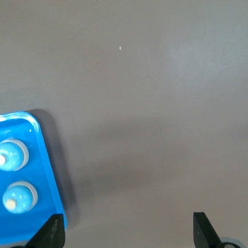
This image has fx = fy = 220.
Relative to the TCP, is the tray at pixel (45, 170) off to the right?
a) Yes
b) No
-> b) No
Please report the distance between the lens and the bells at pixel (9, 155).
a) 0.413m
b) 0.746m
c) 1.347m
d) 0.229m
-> a) 0.413m
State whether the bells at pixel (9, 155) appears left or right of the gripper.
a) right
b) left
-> b) left
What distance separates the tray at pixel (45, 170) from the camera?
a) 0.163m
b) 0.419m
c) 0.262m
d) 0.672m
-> b) 0.419m
